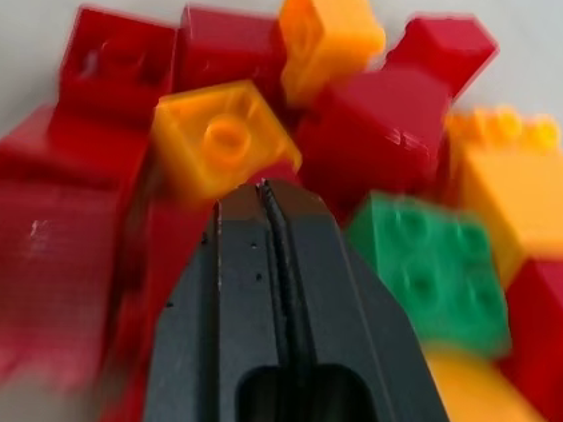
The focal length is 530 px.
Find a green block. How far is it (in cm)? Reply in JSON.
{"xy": [428, 253], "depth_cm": 11.9}
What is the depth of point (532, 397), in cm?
11.3
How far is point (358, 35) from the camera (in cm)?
15.2
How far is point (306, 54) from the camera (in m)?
0.155
